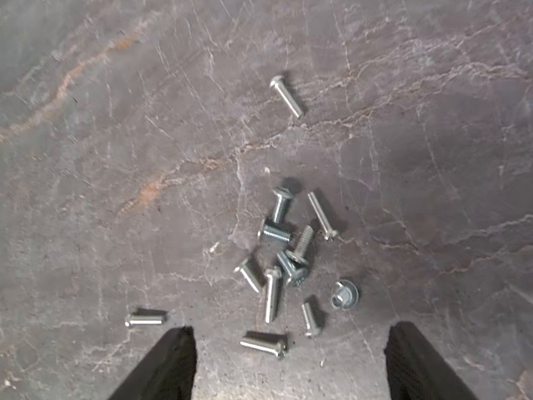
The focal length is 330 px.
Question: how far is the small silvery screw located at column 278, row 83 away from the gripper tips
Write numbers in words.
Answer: Twelve centimetres.

